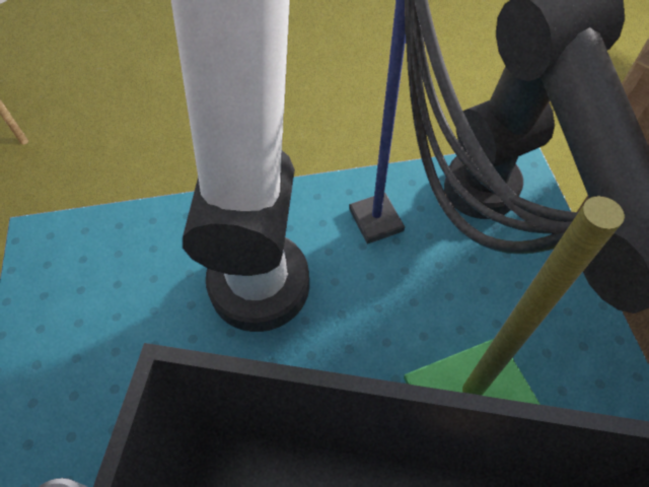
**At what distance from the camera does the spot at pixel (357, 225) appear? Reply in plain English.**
The depth is 72.1 cm.

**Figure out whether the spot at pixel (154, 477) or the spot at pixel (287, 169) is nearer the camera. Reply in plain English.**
The spot at pixel (154, 477) is closer.

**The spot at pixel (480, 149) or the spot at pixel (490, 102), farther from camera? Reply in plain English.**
The more distant is the spot at pixel (490, 102).

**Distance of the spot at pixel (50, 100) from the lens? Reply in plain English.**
It's 209.5 cm away.

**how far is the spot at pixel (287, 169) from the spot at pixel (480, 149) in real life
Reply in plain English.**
Close to 19.3 cm.

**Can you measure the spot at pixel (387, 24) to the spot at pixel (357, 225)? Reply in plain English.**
Just about 184.3 cm.

